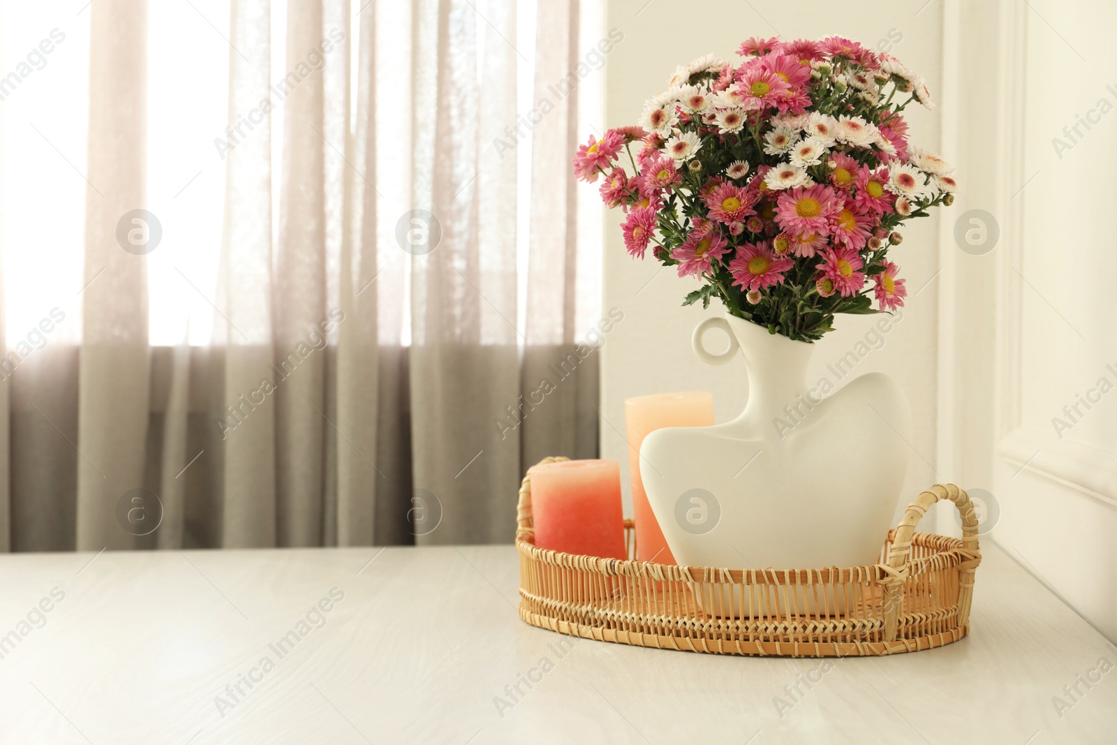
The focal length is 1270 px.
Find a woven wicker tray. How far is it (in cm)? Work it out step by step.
Position in the image: (761, 595)
Endpoints: (523, 595), (972, 592)
Apparent span = √((972 - 523)² + (595 - 592)²) = 449 px
Actual span ≈ 33.4 cm
Depth = focal length · actual span / apparent span = 1270 · 33.4 / 449 = 94.5 cm
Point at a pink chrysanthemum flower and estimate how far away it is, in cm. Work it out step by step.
Position in the image: (757, 267)
Endpoints: (729, 268), (794, 264)
Apparent span = √((794 - 729)² + (268 - 264)²) = 65 px
Actual span ≈ 4.9 cm
Depth = focal length · actual span / apparent span = 1270 · 4.9 / 65 = 95.7 cm
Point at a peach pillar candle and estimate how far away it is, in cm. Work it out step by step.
Position in the image: (638, 430)
Endpoints: (640, 560), (669, 394)
Apparent span = √((669 - 640)² + (560 - 394)²) = 169 px
Actual span ≈ 14.3 cm
Depth = focal length · actual span / apparent span = 1270 · 14.3 / 169 = 107.5 cm
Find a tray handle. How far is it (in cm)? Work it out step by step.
Position in the image: (905, 547)
Endpoints: (893, 640), (958, 488)
Apparent span = √((958 - 893)² + (640 - 488)²) = 165 px
Actual span ≈ 12.1 cm
Depth = focal length · actual span / apparent span = 1270 · 12.1 / 165 = 93.1 cm
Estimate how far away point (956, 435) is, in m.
1.342
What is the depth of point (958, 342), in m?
1.334
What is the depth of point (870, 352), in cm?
141.6
